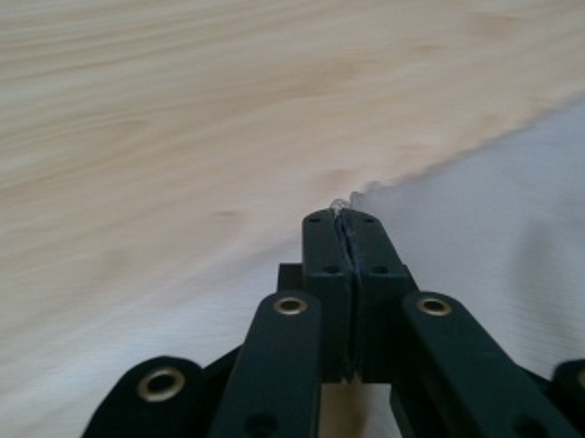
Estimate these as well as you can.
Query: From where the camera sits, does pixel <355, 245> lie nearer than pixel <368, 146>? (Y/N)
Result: Y
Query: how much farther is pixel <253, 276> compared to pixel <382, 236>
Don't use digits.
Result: Four centimetres
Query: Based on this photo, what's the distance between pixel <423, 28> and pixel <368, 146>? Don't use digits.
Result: Eleven centimetres
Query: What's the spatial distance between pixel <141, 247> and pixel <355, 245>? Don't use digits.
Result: Eight centimetres
